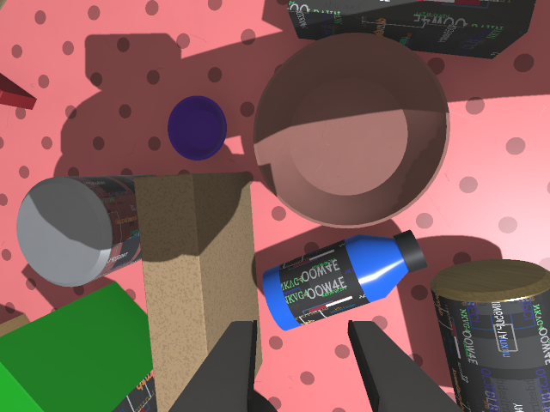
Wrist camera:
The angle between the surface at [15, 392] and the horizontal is 0°.
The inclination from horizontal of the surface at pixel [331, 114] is 0°.
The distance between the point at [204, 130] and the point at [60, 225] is 13.9 cm.
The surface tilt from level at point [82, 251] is 0°.
